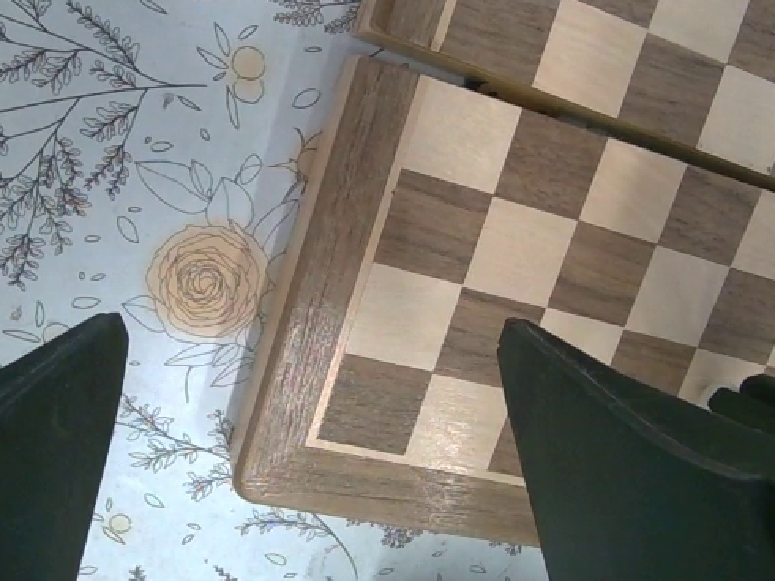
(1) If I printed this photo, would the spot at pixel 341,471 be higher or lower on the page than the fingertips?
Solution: Lower
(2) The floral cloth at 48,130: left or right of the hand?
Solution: Left
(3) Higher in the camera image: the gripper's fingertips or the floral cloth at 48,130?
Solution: The floral cloth at 48,130
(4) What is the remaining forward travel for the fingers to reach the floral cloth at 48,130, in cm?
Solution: Approximately 7.9 cm
